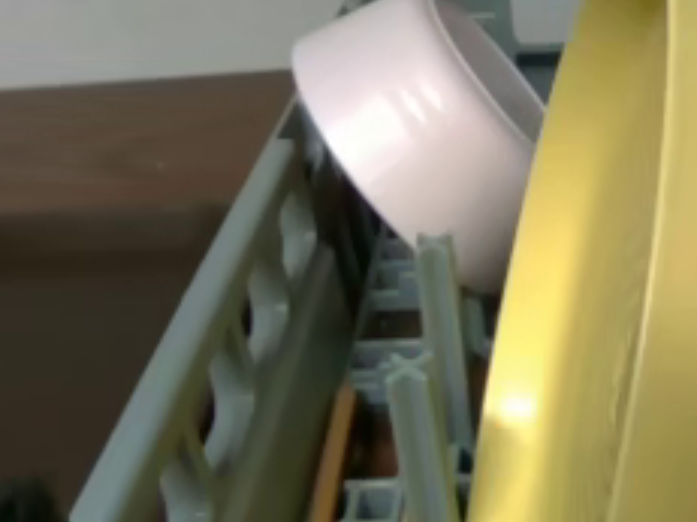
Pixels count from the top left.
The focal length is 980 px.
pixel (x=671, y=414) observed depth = 11 centimetres
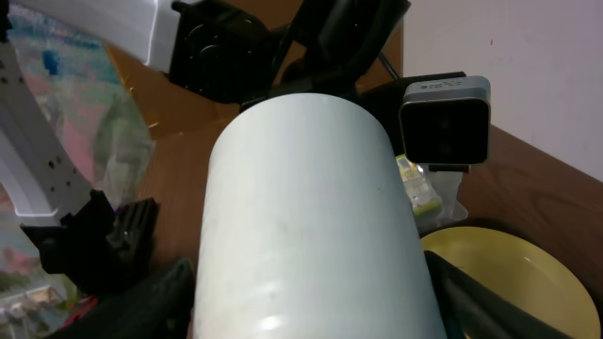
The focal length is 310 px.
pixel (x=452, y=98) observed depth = 15 centimetres
